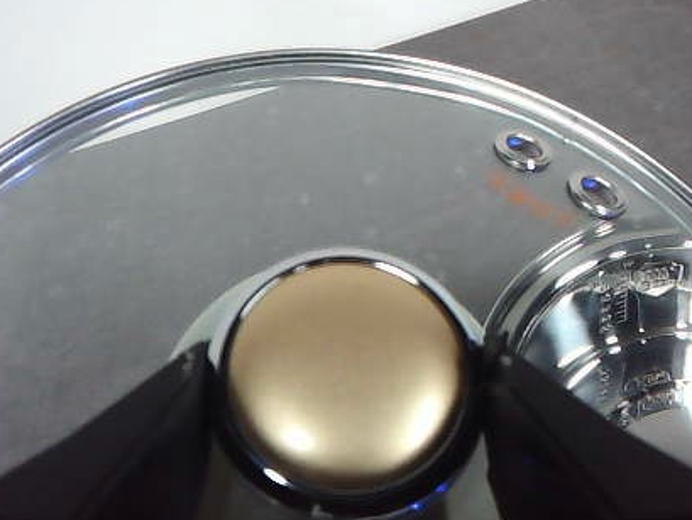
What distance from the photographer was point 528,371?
0.12 metres

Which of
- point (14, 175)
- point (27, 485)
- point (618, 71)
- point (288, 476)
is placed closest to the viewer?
point (27, 485)

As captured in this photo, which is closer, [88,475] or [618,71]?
[88,475]

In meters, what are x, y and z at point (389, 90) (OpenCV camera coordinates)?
(0.012, -0.045, 0.201)

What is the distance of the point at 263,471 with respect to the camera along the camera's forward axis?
4.35 inches

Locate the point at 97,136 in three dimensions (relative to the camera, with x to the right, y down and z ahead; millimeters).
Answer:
(-64, -32, 197)

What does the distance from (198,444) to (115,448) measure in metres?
0.02

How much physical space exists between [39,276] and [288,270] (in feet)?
1.55

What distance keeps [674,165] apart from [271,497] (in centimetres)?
59.2

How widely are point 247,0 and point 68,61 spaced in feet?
0.60

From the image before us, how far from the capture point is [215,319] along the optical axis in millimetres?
144

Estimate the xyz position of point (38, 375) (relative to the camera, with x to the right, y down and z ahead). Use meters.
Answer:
(-0.222, 0.083, 0.564)

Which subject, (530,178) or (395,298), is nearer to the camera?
(395,298)

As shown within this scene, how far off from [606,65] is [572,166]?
59.1 cm

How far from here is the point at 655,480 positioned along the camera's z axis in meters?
0.09

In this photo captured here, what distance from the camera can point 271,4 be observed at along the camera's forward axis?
0.75 meters

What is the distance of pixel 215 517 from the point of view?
0.12 meters

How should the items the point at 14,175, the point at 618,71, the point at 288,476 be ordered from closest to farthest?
the point at 288,476 < the point at 14,175 < the point at 618,71

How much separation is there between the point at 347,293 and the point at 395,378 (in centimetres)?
1.5

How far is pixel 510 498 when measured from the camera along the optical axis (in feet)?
0.37

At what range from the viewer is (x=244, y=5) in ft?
2.44

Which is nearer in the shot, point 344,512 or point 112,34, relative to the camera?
point 344,512

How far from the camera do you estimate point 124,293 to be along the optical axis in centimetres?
51.2
